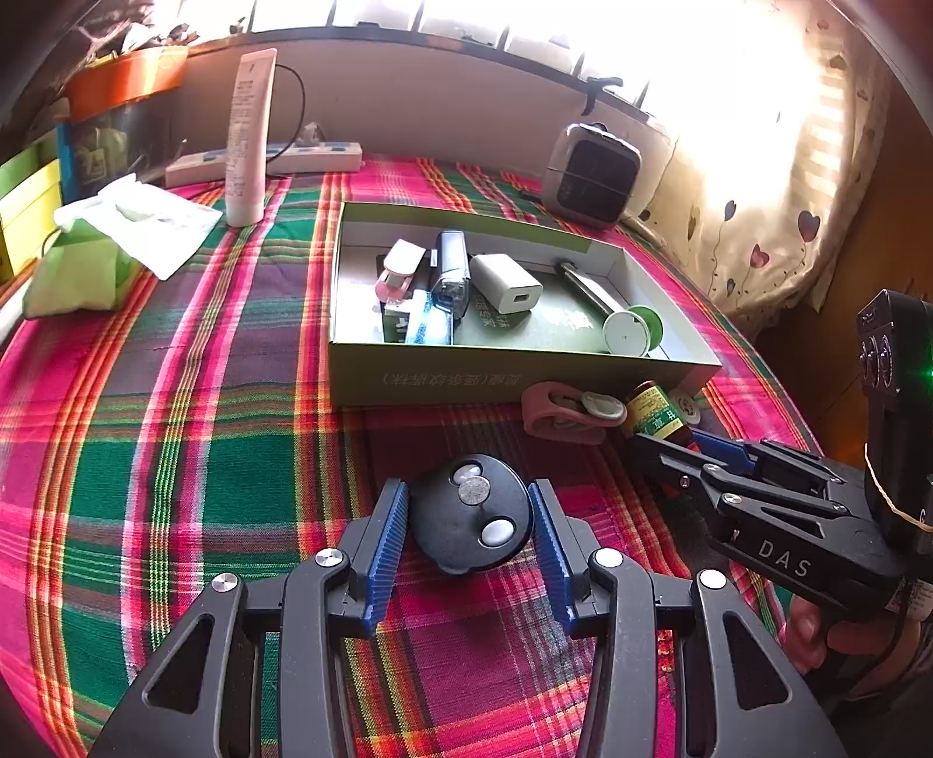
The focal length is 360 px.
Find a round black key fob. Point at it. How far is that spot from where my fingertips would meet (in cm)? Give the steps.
Where the fingertips would meet: pixel (464, 490), depth ≈ 13.1 cm
Round black key fob: pixel (467, 509), depth ≈ 11.4 cm
Forward = object depth − fingertip depth = 11.4 − 13.1 = -1.7 cm
Right of the fingertips ≈ 0.1 cm
Down from the fingertips ≈ 0.2 cm
Straight-line distance = √(forward² + right² + down²) = √((-1.7)² + 0.1² + 0.2²) = 1.7 cm
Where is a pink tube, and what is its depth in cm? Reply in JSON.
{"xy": [248, 132], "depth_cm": 16.9}
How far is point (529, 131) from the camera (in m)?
0.482
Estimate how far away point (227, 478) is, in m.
0.112
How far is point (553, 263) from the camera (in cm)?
28.1
